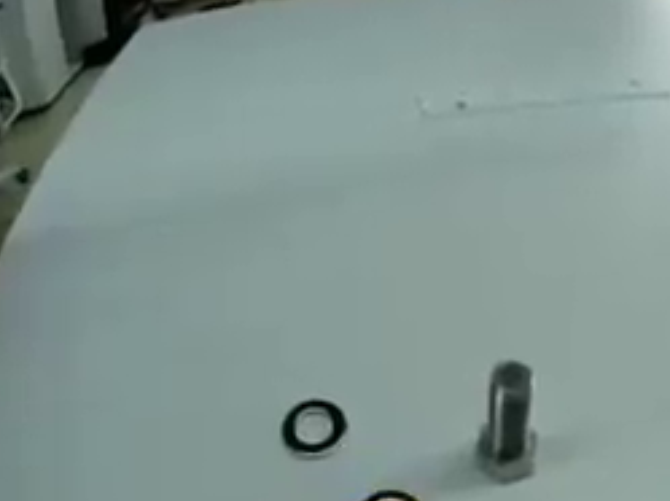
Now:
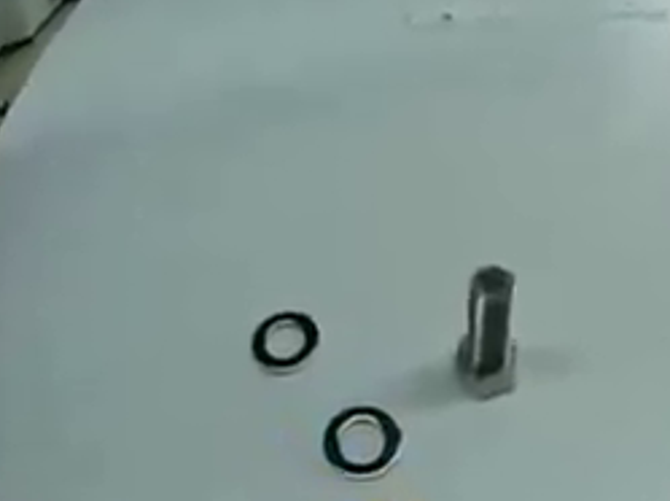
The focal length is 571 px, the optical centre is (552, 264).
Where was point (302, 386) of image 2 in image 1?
[331, 470]
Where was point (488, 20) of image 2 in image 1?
[499, 106]
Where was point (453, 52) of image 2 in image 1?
[466, 140]
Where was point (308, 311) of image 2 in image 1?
[334, 400]
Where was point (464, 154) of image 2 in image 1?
[480, 244]
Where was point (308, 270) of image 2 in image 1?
[333, 359]
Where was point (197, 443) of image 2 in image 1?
out of view
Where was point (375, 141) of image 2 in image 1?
[394, 232]
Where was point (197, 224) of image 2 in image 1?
[224, 312]
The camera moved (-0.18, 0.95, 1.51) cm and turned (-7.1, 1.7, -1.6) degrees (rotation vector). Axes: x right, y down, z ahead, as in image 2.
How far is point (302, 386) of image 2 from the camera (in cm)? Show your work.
In image 1: (331, 470)
Lens distortion: too large to triangulate
Estimated depth ≈ 25.2 cm
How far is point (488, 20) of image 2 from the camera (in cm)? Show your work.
In image 1: (499, 106)
Lens distortion: too large to triangulate
Estimated depth ≈ 54.1 cm
